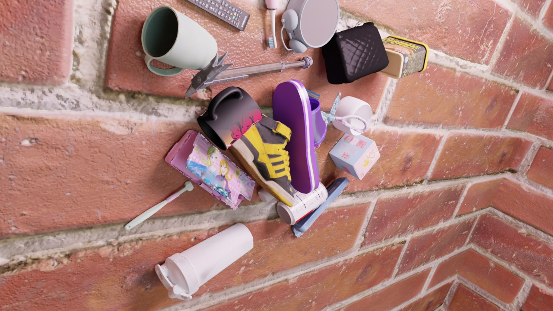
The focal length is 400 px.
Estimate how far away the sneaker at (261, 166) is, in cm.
88.3
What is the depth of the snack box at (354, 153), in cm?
111.0
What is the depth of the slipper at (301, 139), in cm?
90.3
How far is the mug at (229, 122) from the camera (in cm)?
75.8
